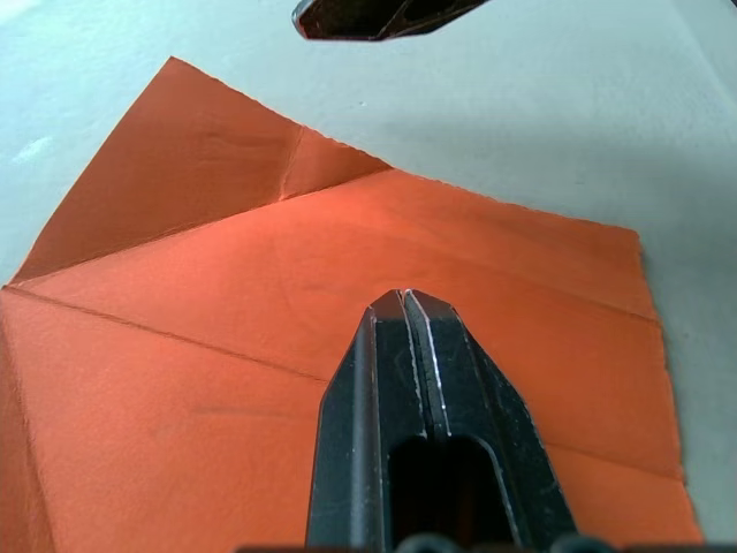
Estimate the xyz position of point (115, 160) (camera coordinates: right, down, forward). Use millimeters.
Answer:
(-69, -31, 123)

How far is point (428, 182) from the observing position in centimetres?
13.5

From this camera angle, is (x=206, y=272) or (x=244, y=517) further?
(x=206, y=272)

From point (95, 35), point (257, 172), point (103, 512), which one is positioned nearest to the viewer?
point (103, 512)

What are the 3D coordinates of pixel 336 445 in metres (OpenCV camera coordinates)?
(-0.004, 0.023, 0.060)

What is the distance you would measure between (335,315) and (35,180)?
8.7 centimetres

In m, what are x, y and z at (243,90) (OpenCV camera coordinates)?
(-0.041, -0.060, 0.147)

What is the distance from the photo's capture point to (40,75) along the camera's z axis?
0.473 feet

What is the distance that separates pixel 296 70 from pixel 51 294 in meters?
0.106

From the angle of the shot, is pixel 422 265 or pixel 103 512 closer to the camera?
pixel 103 512

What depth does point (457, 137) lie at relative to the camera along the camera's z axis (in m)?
0.151

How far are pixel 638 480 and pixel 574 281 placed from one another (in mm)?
48

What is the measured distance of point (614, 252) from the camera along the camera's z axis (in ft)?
0.411

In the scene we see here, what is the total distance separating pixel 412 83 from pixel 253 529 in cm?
15.0

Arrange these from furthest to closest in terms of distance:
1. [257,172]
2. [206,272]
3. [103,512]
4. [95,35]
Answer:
[95,35] → [257,172] → [206,272] → [103,512]

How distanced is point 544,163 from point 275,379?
11.2cm

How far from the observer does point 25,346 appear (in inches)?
3.66

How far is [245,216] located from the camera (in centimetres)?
12.1

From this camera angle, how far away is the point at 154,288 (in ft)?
0.346

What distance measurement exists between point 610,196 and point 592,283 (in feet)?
0.142

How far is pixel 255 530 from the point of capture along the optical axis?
0.254ft

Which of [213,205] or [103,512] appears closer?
[103,512]

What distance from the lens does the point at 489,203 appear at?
0.131m
